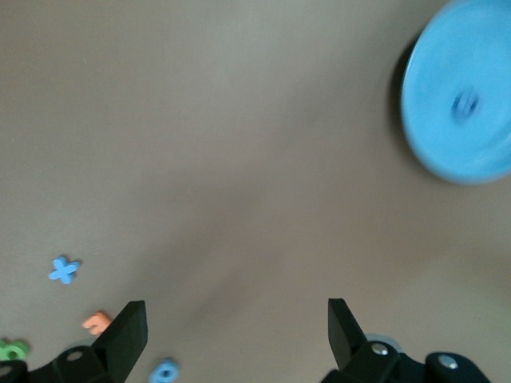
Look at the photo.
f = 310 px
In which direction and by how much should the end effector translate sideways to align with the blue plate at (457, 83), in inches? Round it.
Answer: right: 9 inches
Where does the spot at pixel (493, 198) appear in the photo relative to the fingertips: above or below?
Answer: above
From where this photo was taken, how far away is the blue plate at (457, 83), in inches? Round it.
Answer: 14 inches
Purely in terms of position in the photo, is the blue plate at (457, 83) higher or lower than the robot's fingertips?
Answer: higher
